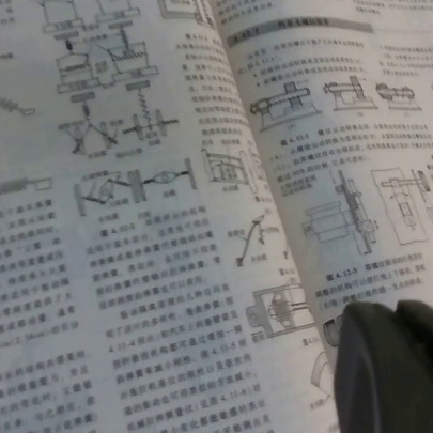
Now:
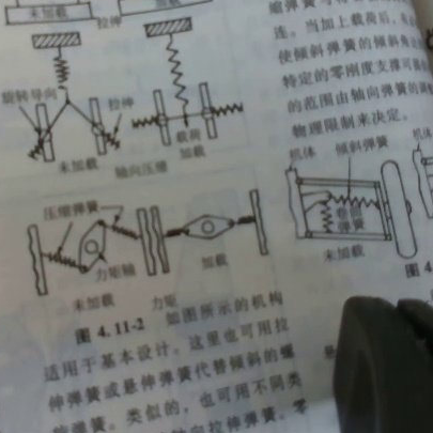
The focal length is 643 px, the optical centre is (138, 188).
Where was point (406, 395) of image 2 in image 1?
on the gripper
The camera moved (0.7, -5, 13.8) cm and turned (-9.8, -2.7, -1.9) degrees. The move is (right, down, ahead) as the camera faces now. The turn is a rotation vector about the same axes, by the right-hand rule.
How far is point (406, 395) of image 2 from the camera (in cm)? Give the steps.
Match in image 1: it moves with the camera, so can't triangulate
Estimated depth ≈ 8.0 cm
